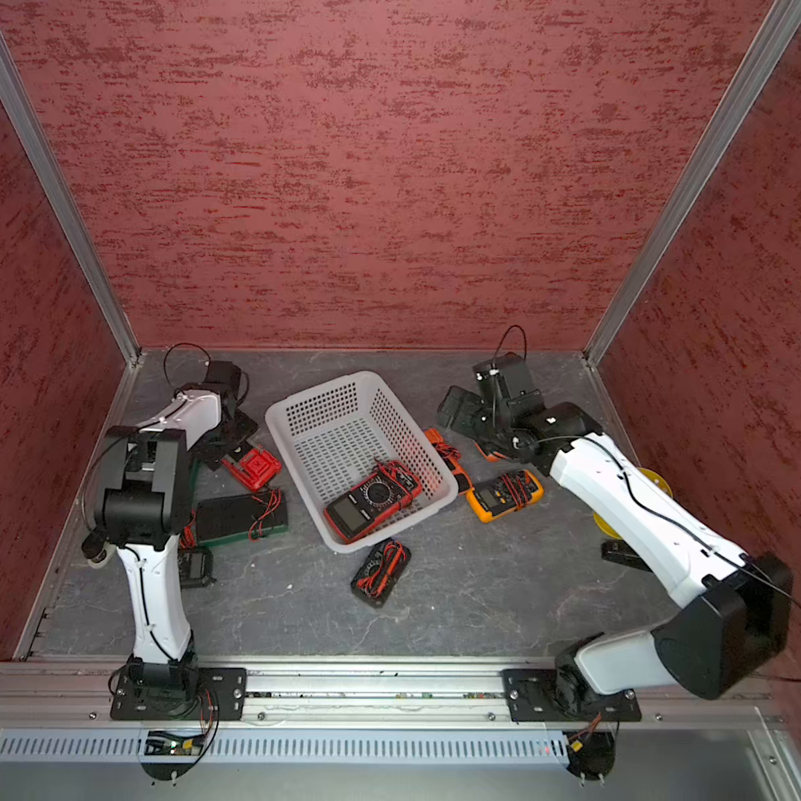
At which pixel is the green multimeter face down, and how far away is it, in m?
(264, 510), 0.910 m
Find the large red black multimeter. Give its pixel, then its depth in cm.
(392, 486), 93.7 cm
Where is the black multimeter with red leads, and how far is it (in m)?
(379, 574), 0.833 m
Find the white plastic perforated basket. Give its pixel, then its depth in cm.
(366, 429), 107.2 cm
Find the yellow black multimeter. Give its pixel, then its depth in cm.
(490, 499), 93.9 cm
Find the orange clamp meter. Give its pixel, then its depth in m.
(450, 454), 0.983 m
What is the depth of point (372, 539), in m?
0.818
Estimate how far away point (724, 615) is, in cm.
40.1
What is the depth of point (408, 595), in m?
0.858
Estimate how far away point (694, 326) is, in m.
0.919
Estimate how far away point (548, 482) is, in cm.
100.7
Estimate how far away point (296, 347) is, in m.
1.257
